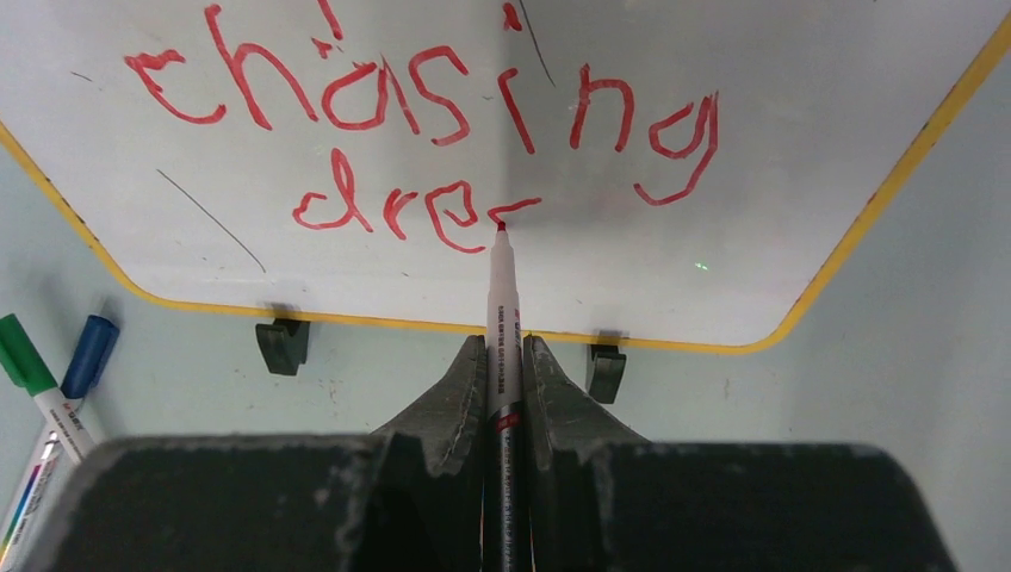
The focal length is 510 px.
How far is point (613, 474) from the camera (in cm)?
3.9
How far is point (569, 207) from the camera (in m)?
0.183
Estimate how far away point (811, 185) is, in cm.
16.8
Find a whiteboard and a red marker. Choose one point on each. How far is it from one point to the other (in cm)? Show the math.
Whiteboard: pixel (740, 143), depth ≈ 15.9 cm
Red marker: pixel (502, 297), depth ≈ 15.4 cm
Difference in the image plane ≈ 8.8 cm
Depth difference = 15.9 − 15.4 = 0.5 cm
Straight-line distance = √(difference in the image plane² + depth difference²) = √(8.8² + 0.5²) = 8.8 cm
